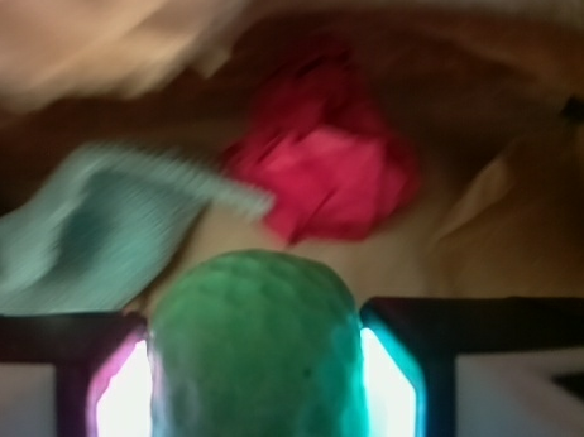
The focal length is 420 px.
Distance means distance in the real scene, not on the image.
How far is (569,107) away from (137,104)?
133mm

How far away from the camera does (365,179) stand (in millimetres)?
99

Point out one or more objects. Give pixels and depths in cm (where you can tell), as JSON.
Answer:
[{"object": "red paper wad", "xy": [326, 168], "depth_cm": 9.8}, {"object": "green ball", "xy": [254, 369]}]

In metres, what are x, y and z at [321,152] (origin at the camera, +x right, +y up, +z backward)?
(0.007, 0.015, -0.096)

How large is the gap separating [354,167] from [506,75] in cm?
6.4

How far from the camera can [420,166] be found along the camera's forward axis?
132 millimetres

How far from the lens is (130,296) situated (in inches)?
5.20

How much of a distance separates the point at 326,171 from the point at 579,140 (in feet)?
0.273

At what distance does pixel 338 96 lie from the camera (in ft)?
0.361

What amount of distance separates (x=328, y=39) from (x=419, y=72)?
0.031 m

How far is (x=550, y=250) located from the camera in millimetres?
131

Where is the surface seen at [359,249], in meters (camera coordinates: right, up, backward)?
(0.022, -0.010, -0.137)

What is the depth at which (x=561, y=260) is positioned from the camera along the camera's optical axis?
131mm

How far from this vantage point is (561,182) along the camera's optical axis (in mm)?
129

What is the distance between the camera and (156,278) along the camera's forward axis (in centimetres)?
13.4
